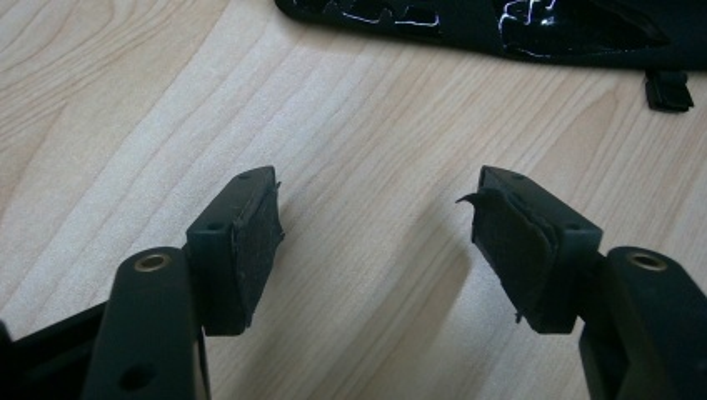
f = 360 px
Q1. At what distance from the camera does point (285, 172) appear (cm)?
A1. 11.2 centimeters or so.

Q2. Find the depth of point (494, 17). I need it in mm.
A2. Close to 128 millimeters.

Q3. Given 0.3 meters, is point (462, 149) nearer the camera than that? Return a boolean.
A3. True

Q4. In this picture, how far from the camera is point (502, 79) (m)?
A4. Around 0.131 meters.

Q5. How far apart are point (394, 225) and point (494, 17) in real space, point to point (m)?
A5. ~0.084 meters

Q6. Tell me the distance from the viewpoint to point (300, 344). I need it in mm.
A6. Its depth is about 98 millimeters.

